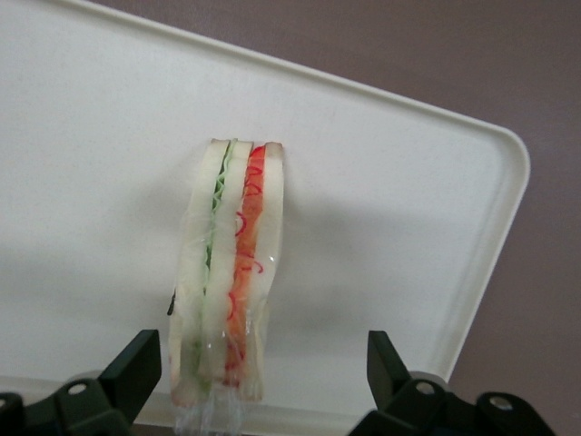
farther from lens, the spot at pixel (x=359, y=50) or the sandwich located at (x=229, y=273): spot at pixel (x=359, y=50)
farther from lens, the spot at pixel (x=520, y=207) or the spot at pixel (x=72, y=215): spot at pixel (x=520, y=207)
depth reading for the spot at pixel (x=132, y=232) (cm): 23.2
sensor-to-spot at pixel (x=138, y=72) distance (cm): 20.9
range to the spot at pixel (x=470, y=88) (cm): 23.9
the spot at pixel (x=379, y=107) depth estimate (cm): 23.4
